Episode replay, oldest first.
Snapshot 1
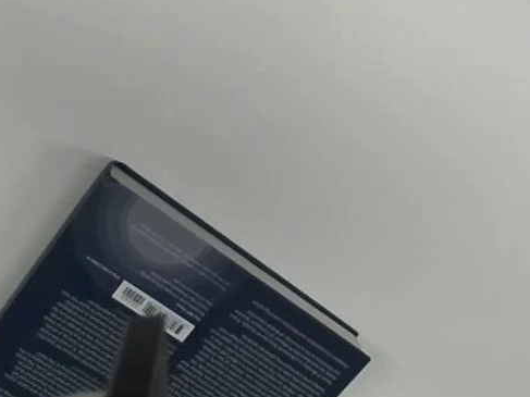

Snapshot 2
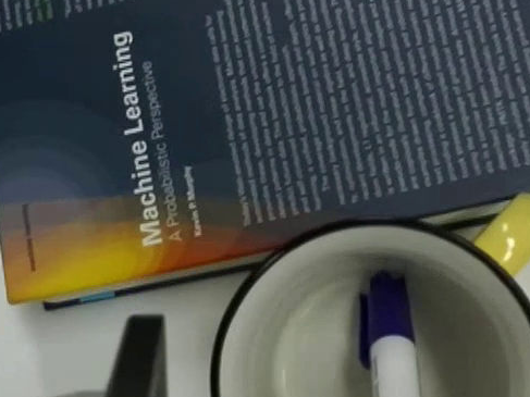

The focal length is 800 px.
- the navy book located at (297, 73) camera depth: 29.3 cm
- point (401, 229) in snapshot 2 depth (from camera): 23.4 cm
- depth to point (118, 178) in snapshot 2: 29.4 cm
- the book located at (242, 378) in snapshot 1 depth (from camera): 51.4 cm
